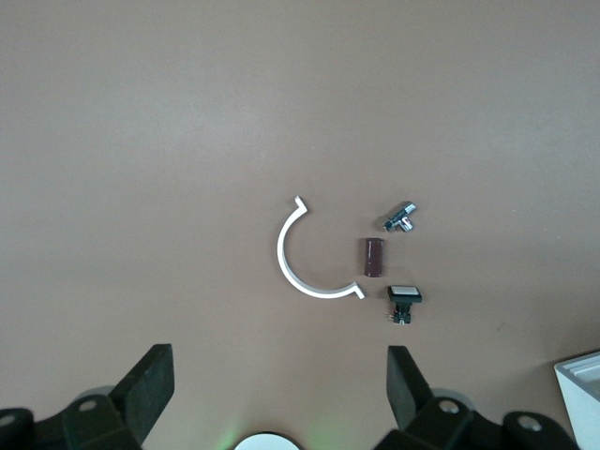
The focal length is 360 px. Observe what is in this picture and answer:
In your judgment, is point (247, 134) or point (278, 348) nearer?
point (247, 134)

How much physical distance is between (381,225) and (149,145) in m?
0.411

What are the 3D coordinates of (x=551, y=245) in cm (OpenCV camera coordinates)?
(41.0, 2.7, 59.3)

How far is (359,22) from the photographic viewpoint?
561mm

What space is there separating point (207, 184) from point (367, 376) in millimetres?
438

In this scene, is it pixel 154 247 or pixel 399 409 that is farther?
pixel 154 247

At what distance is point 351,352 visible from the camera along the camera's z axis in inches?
25.27

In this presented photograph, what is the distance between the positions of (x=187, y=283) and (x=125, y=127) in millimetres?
285

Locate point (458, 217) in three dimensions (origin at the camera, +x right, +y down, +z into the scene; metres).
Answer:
(0.256, -0.018, 0.596)

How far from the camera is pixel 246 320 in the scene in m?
0.645

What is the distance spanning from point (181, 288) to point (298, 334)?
0.732ft

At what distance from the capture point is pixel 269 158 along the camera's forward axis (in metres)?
0.601

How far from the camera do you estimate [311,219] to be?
61.1cm

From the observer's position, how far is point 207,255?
0.632 meters

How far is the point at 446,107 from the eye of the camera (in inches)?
22.51

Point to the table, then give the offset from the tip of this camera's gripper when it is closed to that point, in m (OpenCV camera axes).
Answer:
[278,384], offset (-0.034, 0.222, 0.495)

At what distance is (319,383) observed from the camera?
65.4 cm
